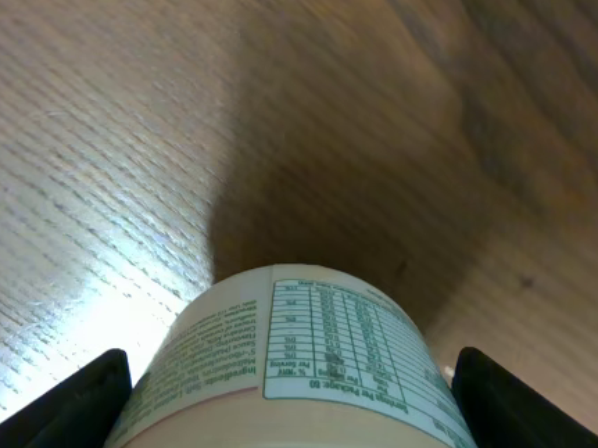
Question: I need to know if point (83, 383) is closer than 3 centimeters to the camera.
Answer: no

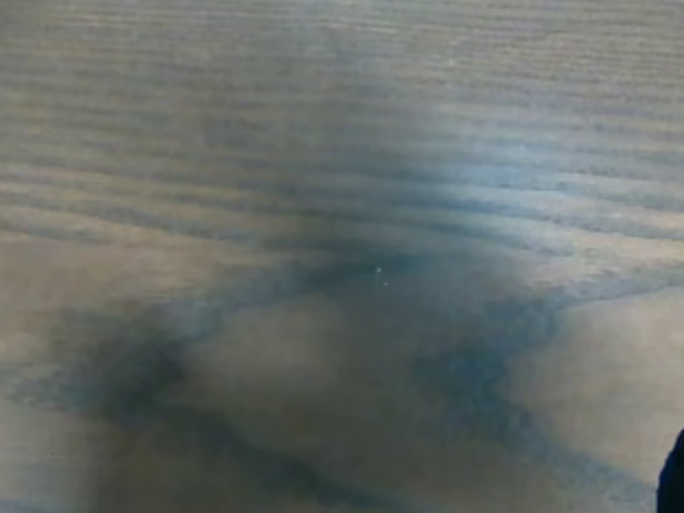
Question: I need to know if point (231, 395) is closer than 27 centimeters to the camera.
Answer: yes

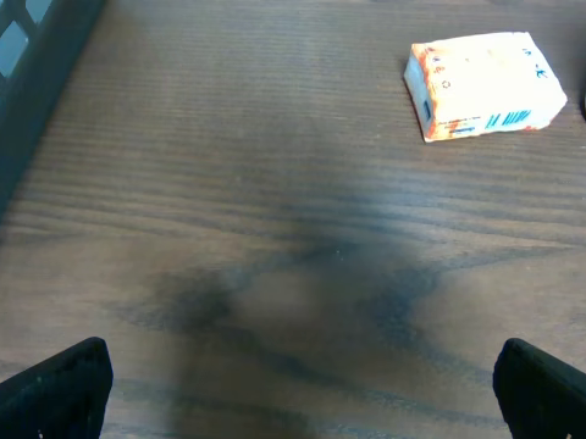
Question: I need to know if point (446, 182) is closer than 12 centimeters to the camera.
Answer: no

